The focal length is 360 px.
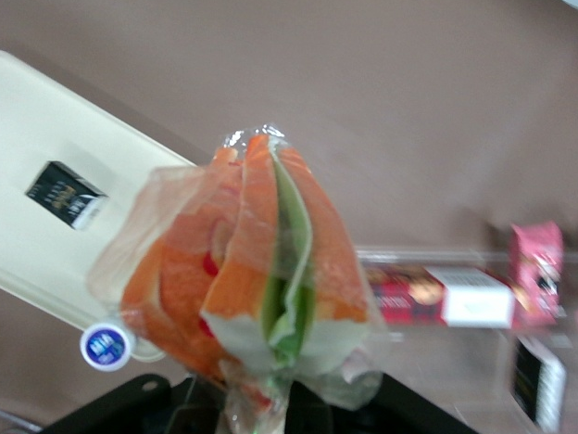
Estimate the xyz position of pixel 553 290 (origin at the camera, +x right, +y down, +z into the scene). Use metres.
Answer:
(0.330, 0.092, 0.434)

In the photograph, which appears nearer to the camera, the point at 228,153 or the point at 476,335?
the point at 228,153

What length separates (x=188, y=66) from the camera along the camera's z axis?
456 mm

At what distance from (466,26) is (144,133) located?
1.456 feet

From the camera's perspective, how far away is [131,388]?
101mm

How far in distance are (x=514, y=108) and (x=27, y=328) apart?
722 millimetres

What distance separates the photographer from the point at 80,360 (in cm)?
48.8

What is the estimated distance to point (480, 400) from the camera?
0.51 meters

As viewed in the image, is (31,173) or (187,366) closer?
(187,366)

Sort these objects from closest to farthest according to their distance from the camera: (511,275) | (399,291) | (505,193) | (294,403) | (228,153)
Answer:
(294,403), (228,153), (399,291), (511,275), (505,193)

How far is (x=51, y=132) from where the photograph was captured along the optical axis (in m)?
0.46

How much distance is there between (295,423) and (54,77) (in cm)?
52.6

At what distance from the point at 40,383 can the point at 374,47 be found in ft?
2.09

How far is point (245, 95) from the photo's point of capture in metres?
0.46

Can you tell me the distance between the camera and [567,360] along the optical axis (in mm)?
511

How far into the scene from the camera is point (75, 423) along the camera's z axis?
8.8cm

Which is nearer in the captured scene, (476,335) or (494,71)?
(494,71)

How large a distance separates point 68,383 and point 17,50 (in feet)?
1.44

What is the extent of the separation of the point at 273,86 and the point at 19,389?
0.53 meters

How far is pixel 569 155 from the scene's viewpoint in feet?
1.58

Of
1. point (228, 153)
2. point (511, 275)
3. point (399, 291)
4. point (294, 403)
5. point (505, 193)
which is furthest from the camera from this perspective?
point (505, 193)

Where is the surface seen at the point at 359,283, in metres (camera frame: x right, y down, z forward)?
(0.022, 0.020, 0.109)

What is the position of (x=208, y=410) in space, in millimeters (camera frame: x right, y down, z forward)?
(-19, 47, 86)
